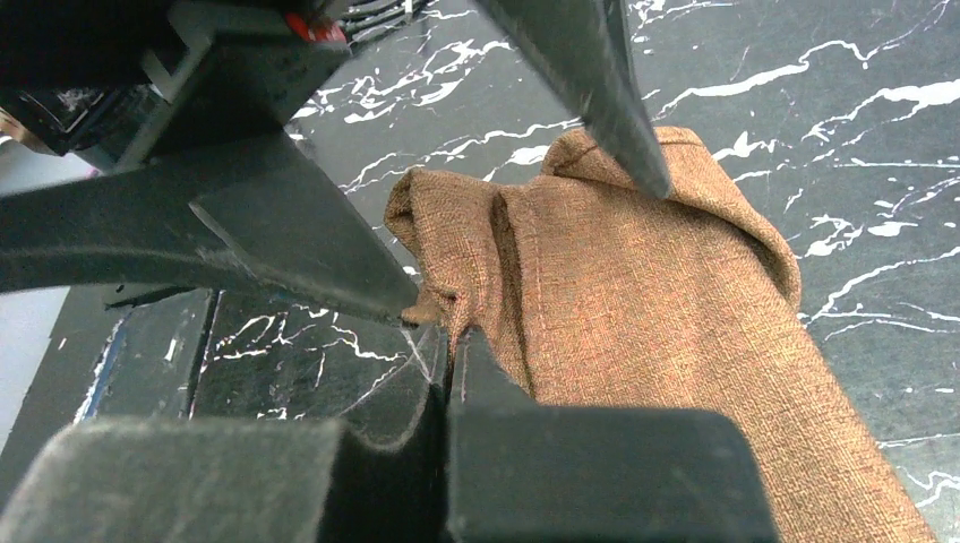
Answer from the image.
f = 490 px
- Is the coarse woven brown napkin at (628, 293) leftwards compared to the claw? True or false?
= false
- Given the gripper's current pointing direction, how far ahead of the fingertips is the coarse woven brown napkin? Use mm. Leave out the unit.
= 25
